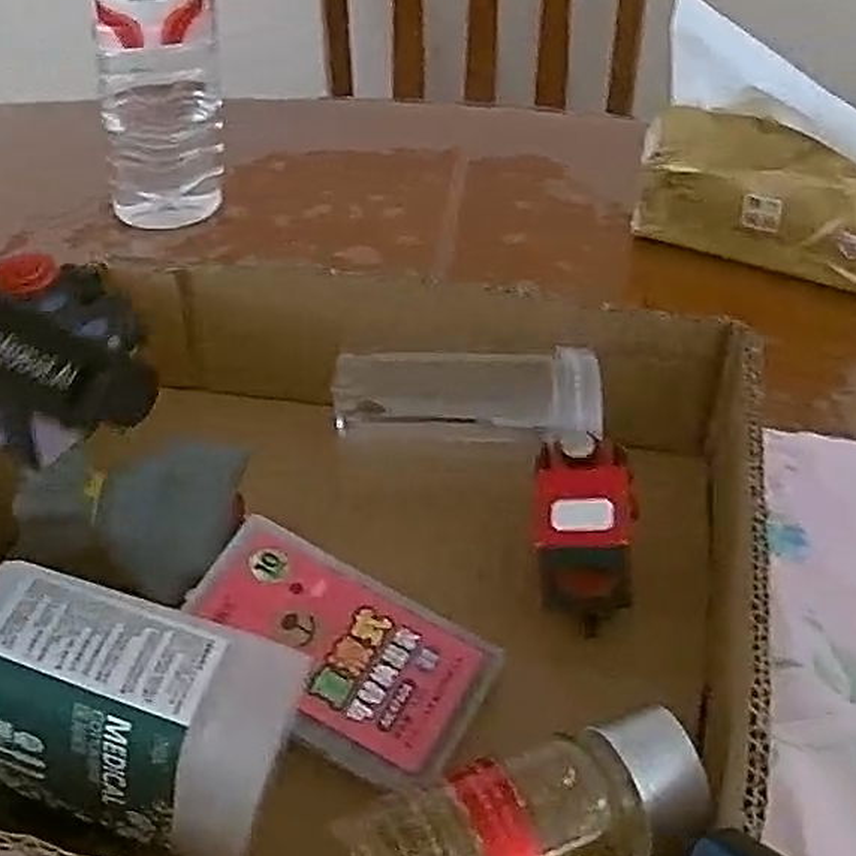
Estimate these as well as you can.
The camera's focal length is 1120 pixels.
Does dragging the tissue pack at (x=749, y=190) leftward take it away from the middle of the image?
A: yes
B: no

B

If someone denied that the tissue pack is farther from the camera than the red toy car, would they be right or wrong?
A: wrong
B: right

A

If only the right half of the picture were blacked out, would the red toy car be mostly blacked out too?
A: yes
B: no

A

Rotating the picture 90 degrees counterclockwise, which would sit farther left, the red toy car or the tissue pack?
A: the red toy car
B: the tissue pack

B

To shift the view from the red toy car toward the tissue pack, should the camera pan left or right?
A: right
B: left

A

Does `assert z(the red toy car) <= z(the tissue pack)` pass, with z the distance along the camera's optical axis?
A: yes
B: no

A

